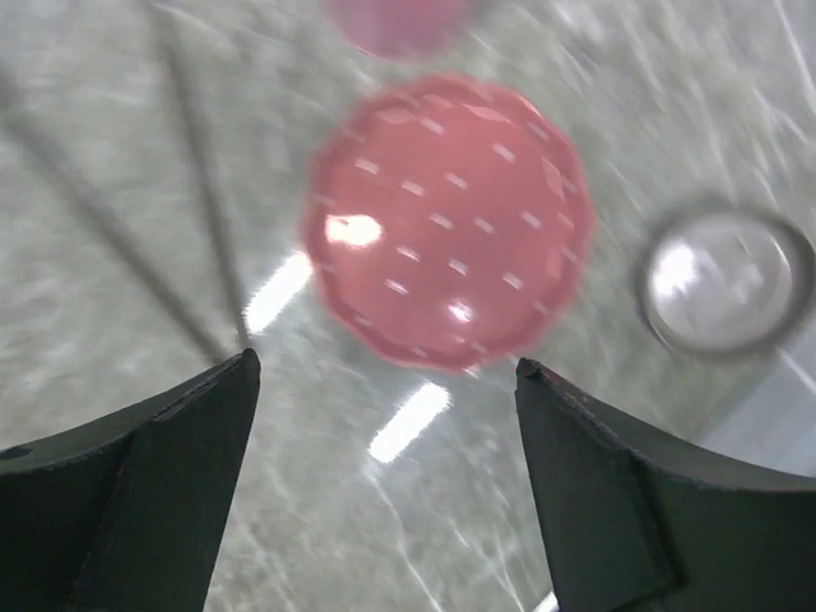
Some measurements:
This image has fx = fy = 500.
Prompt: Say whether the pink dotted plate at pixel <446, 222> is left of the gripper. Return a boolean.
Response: False

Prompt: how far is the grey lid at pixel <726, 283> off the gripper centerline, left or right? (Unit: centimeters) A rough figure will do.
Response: 24 centimeters right.

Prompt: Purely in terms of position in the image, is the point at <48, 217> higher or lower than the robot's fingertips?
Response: Higher.

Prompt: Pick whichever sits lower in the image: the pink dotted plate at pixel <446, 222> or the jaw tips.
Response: The jaw tips.

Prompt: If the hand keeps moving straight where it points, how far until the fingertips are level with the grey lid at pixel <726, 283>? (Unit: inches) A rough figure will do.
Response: Around 7 inches.

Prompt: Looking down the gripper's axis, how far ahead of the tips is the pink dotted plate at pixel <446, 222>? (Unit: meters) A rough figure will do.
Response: Around 0.19 meters.

